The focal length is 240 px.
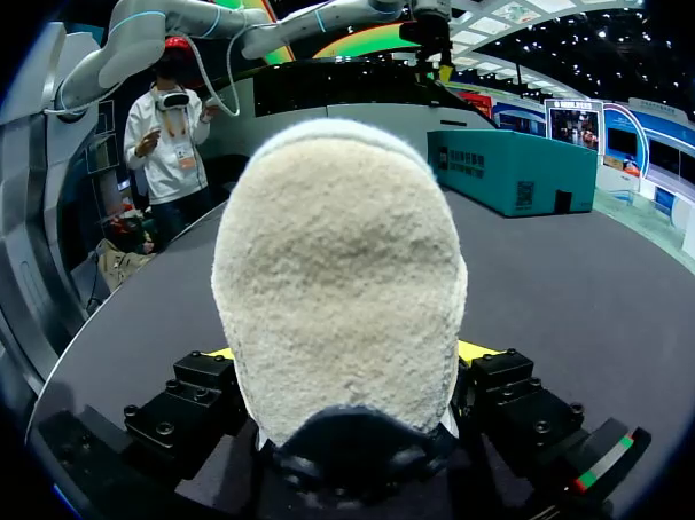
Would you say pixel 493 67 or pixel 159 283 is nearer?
pixel 159 283

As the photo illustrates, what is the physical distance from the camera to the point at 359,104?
83.46 inches

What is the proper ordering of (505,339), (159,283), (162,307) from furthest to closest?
(159,283) → (162,307) → (505,339)

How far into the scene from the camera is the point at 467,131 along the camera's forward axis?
385mm

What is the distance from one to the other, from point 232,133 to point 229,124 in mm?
115

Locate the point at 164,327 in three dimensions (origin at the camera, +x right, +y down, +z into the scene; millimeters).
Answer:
(-174, 65, 177)

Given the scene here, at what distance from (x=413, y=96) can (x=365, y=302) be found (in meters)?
2.815

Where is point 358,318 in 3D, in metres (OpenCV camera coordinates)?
(0.002, 0.013, 0.051)

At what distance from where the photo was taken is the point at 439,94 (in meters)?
2.099

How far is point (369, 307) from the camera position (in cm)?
5.1

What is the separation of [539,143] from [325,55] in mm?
2859

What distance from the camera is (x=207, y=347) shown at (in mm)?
156

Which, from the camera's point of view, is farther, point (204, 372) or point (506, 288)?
point (506, 288)

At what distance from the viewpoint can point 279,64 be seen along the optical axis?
1.915 metres

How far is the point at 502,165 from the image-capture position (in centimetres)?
30.8

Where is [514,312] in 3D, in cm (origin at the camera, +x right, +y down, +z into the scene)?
(12.8, 4.1, 15.2)

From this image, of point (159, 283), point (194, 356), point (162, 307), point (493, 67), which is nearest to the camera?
point (194, 356)

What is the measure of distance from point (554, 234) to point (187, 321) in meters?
0.464

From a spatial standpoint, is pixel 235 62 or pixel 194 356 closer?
pixel 194 356

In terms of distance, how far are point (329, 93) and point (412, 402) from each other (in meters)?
2.698

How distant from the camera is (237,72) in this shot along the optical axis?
1.959 m

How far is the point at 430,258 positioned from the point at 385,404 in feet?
0.120

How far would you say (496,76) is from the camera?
3270mm
